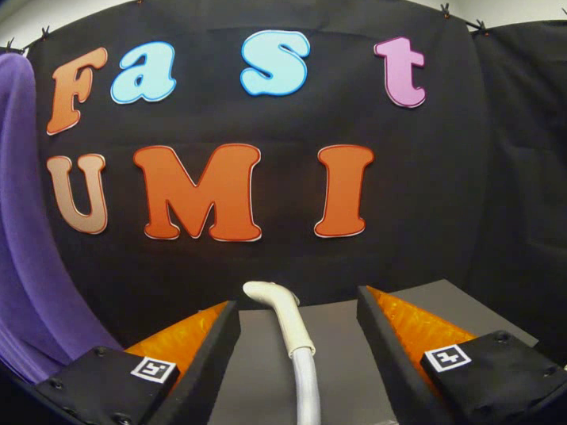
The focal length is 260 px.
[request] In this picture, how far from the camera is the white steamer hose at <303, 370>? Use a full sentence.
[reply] Along the camera's viewing axis, the white steamer hose at <303, 370> is 23.4 cm out.
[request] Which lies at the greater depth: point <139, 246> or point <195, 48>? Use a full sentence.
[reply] Of point <139, 246> and point <195, 48>, the camera is farther from point <139, 246>.
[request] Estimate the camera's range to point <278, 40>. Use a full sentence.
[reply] The distance between the lens and point <278, 40> is 60.2 cm.
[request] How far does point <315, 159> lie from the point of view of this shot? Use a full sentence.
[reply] By my estimate, point <315, 159> is 70.8 cm from the camera.
